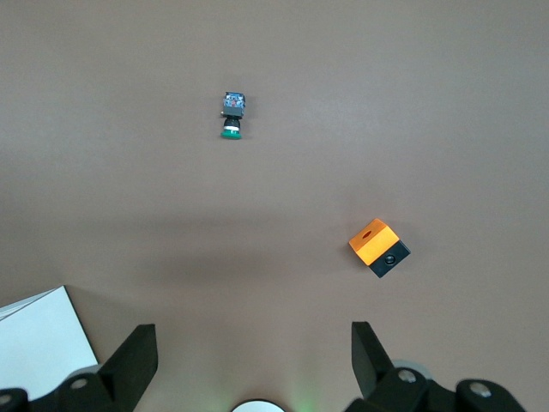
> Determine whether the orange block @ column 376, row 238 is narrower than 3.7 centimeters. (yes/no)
no
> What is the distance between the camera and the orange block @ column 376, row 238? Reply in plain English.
The orange block @ column 376, row 238 sits about 57.2 centimeters away.
